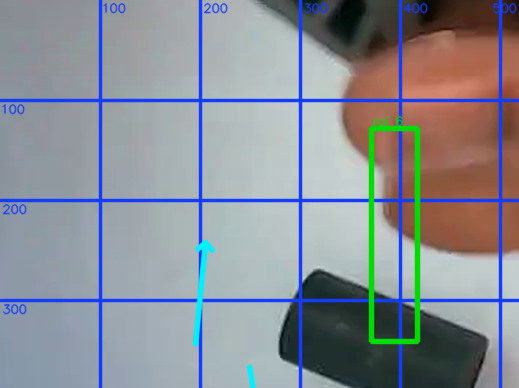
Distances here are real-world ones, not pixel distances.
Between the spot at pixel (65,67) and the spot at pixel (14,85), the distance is 18 mm.
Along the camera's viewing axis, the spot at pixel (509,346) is 261 mm out.
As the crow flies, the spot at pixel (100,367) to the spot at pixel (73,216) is 56 mm.
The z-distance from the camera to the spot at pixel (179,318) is 245 mm.
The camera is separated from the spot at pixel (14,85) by 237 mm.
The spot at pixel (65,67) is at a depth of 239 mm.
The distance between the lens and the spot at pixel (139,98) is 242 mm.
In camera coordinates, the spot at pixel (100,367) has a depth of 242 mm.
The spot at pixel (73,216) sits 240 mm from the camera.
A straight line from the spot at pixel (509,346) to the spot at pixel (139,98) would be 176 mm long.
